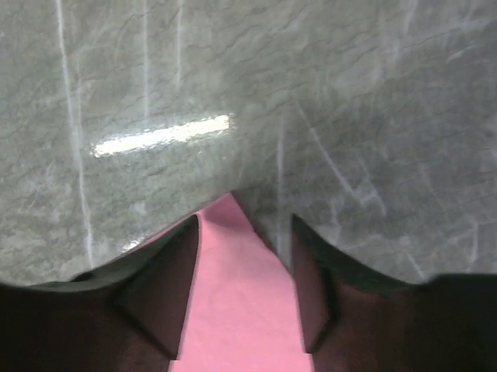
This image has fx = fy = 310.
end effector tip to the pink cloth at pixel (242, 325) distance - 7.4 cm.
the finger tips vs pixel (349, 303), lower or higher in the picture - Higher.
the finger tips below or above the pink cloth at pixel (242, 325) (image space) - Above.
